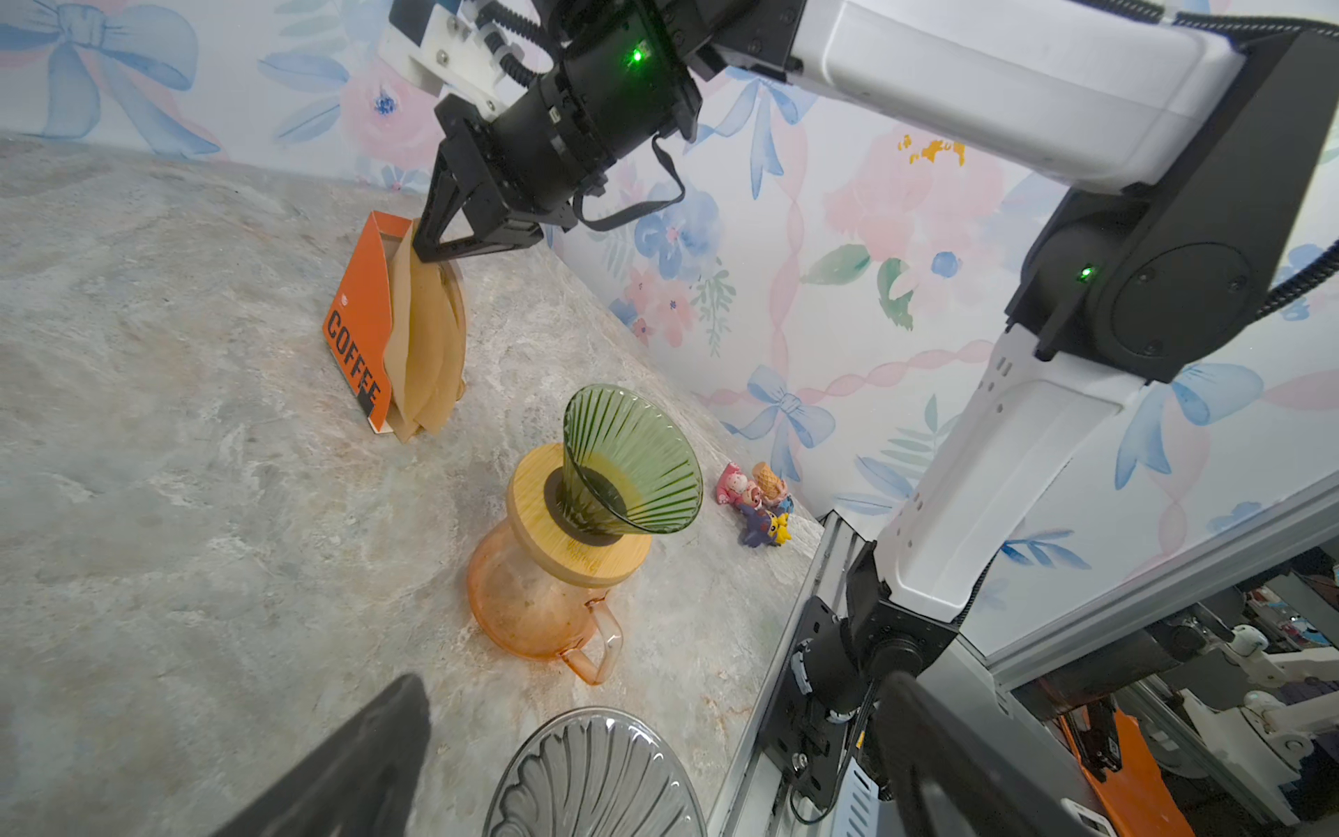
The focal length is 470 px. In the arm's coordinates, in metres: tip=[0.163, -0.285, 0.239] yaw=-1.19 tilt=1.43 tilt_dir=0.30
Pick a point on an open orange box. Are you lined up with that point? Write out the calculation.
Open orange box: at (358, 318)
Spot straight below the gripper: below the image
Error right in the image ~ -0.170 m
Error up in the image ~ 0.301 m
Image right, in the arm's axes = (cos(yaw), sin(yaw)) = (cos(-1.19), sin(-1.19)) = (0.372, -0.928)
Image up, in the arm's axes = (-sin(yaw), cos(yaw)) = (0.928, 0.372)
Move = error right * image right + error up * image up = -0.170 * (0.372, -0.928) + 0.301 * (0.928, 0.372) = (0.216, 0.270) m
Goal = tip + move = (0.163, -0.285) + (0.216, 0.270) = (0.379, -0.015) m
Distance to move = sqrt(0.216**2 + 0.270**2) = 0.346 m
Lined up (within 0.02 m)? 0.346 >= 0.02, so no
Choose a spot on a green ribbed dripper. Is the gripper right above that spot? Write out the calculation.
Green ribbed dripper: at (630, 457)
Spot straight below the gripper: below the image
Error right in the image ~ 0.040 m
Error up in the image ~ 0.198 m
Image right, in the arm's axes = (cos(yaw), sin(yaw)) = (cos(-1.19), sin(-1.19)) = (0.372, -0.928)
Image up, in the arm's axes = (-sin(yaw), cos(yaw)) = (0.928, 0.372)
Move = error right * image right + error up * image up = 0.040 * (0.372, -0.928) + 0.198 * (0.928, 0.372) = (0.199, 0.037) m
Goal = tip + move = (0.163, -0.285) + (0.199, 0.037) = (0.362, -0.248) m
Distance to move = sqrt(0.199**2 + 0.037**2) = 0.202 m
Lined up (within 0.02 m)? 0.202 >= 0.02, so no
